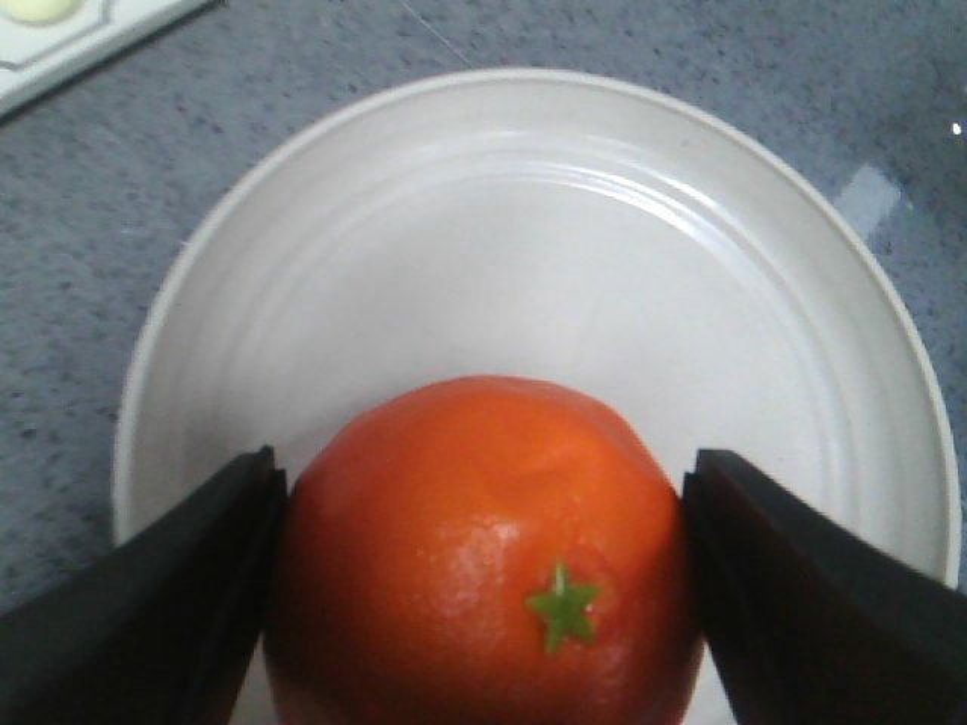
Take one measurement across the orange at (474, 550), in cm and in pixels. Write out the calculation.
Physical size ≈ 5.6 cm
Endpoints: (280, 550), (685, 550)
Apparent size = 685 − 280 = 405 px
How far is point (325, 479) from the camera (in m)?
0.104
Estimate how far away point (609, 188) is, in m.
0.222
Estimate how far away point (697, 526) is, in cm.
10.7
